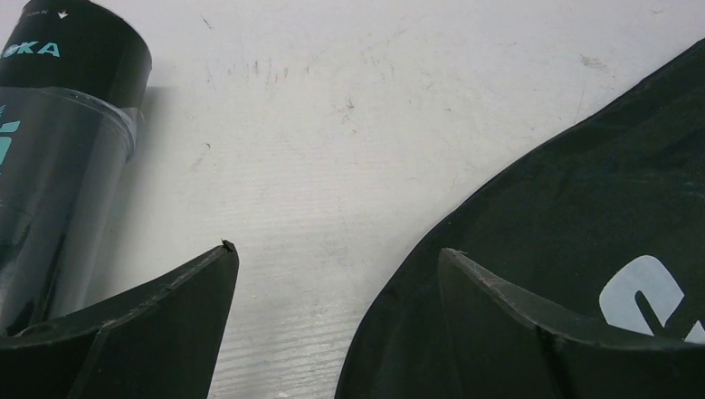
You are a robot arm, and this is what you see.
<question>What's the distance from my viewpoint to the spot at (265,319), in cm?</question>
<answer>Around 19.4 centimeters</answer>
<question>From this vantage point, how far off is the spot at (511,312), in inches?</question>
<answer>Around 3.3 inches</answer>
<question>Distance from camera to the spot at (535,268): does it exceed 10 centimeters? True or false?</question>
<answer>True</answer>
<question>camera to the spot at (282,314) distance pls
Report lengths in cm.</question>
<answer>Around 19.6 centimeters</answer>
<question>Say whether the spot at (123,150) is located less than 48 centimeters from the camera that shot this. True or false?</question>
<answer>True</answer>
